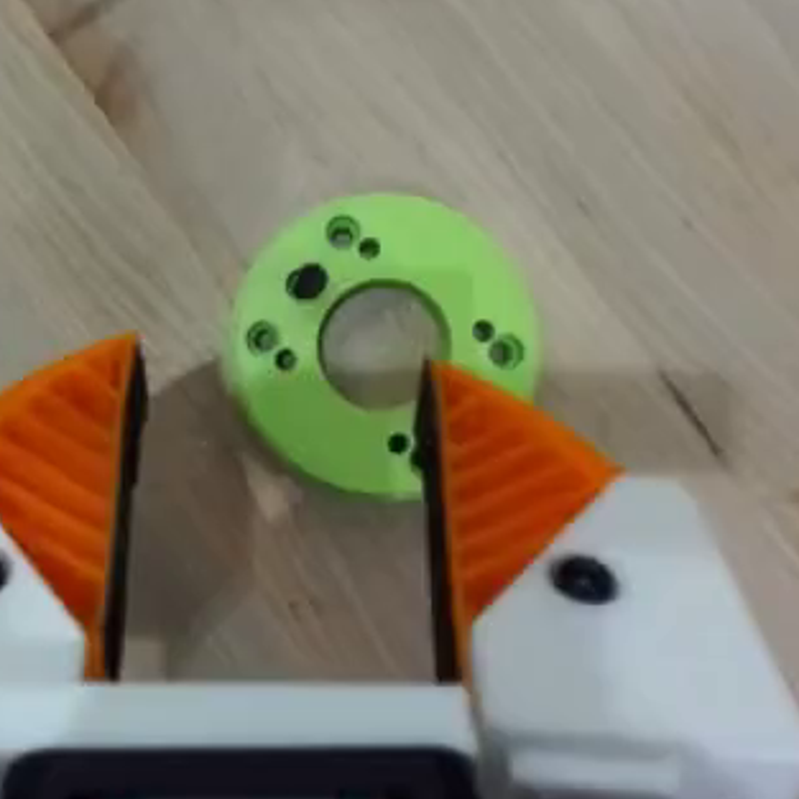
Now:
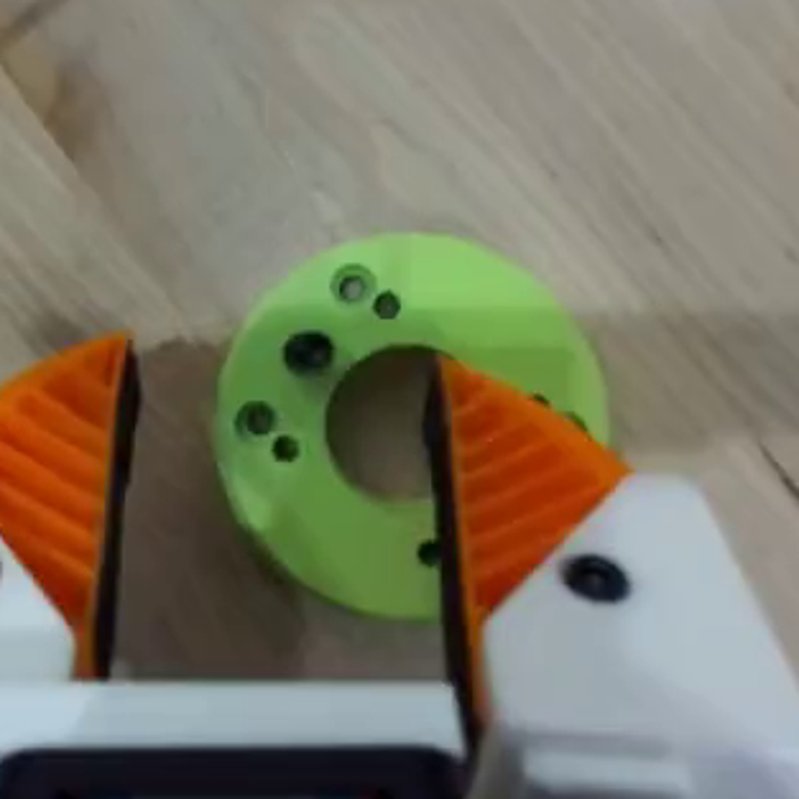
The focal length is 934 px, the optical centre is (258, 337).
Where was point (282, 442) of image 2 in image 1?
[282, 355]
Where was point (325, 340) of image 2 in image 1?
[320, 274]
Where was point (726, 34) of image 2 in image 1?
[639, 51]
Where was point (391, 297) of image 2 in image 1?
[373, 243]
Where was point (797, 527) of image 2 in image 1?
[689, 436]
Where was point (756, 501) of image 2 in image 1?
[657, 415]
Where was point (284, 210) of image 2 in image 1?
[289, 177]
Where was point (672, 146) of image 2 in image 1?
[596, 137]
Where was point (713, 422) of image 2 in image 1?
[625, 353]
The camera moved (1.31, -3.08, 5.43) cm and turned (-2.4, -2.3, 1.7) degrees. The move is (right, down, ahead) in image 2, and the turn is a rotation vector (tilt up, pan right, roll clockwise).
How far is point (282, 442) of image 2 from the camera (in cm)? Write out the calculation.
Same point in image 1: (282, 355)
Lens distortion: small
Corrected for the turn = (282, 355) rotated by (2.4, 2.3, -1.7) degrees = (320, 315)
Shift in y = 315 - 442 = -127 px
Pixels from centre = 315 - 337 = -22 px
Depth = (focal length × move down - pixels from centre × move ahead) / shift = (934 × (-3.08) - (-22) × 5.43) / (-127) = (-2876.72 - (-119.46)) / (-127) = -2757.26 / (-127) = 21.7 cm
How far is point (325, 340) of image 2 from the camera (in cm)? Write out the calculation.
Same point in image 1: (320, 274)
Lens distortion: small
Corrected for the turn = (320, 274) rotated by (2.4, 2.3, -1.7) degrees = (356, 232)
Shift in y = 232 - 340 = -108 px
Pixels from centre = 232 - 337 = -105 px
Depth = (focal length × move down - pixels from centre × move ahead) / shift = (934 × (-3.08) - (-105) × 5.43) / (-108) = (-2876.72 - (-570.15)) / (-108) = -2306.57 / (-108) = 21.4 cm
